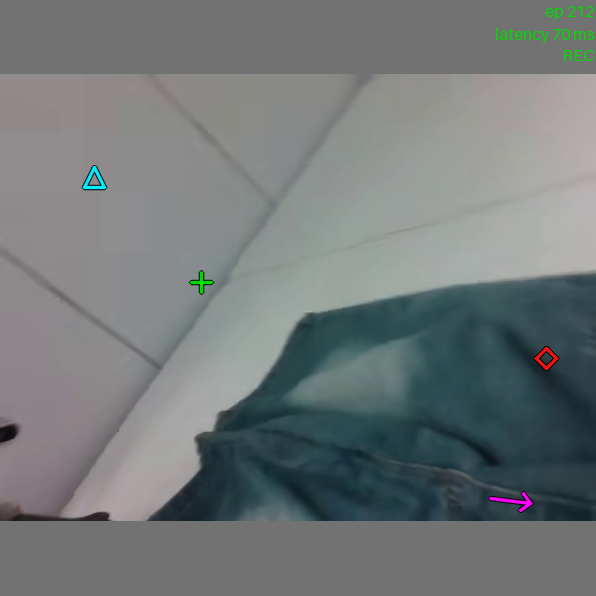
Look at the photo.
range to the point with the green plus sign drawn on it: 102.8cm.
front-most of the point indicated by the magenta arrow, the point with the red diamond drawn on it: The point indicated by the magenta arrow.
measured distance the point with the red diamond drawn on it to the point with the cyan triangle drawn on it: 78.9cm.
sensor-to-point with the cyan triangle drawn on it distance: 92.8cm.
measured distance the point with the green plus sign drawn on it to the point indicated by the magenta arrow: 80.5cm.
